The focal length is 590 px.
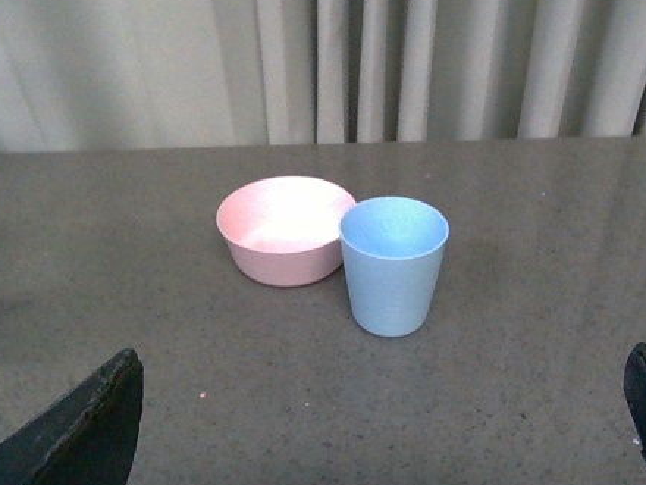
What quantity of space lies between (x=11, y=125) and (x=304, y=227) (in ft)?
1.382

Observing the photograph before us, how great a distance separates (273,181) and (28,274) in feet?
0.764

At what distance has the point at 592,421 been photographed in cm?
37.2

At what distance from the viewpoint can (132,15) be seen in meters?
0.640

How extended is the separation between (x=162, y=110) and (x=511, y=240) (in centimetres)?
43.8

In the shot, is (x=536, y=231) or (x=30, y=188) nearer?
(x=536, y=231)

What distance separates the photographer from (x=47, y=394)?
0.405 meters

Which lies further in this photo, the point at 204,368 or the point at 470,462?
the point at 204,368

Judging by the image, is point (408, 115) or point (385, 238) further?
point (408, 115)

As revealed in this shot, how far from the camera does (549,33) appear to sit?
2.109ft

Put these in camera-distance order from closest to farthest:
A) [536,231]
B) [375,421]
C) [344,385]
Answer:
[375,421] < [344,385] < [536,231]

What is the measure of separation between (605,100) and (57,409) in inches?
29.09

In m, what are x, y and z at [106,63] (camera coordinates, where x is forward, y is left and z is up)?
(0.679, 0.252, 0.208)

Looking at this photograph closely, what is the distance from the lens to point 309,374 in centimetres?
41.2

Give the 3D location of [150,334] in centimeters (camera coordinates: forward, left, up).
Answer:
(45.1, 13.2, -7.0)

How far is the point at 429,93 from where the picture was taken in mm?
689

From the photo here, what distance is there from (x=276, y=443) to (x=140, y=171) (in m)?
0.415

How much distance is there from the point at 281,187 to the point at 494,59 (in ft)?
0.990

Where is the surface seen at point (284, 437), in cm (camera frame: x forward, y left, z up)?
(36.9, 2.4, -12.2)

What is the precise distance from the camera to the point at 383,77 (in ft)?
2.208

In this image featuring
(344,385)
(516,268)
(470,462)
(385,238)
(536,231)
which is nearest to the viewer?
(470,462)

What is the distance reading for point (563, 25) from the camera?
2.064ft

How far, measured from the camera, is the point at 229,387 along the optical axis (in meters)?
0.405
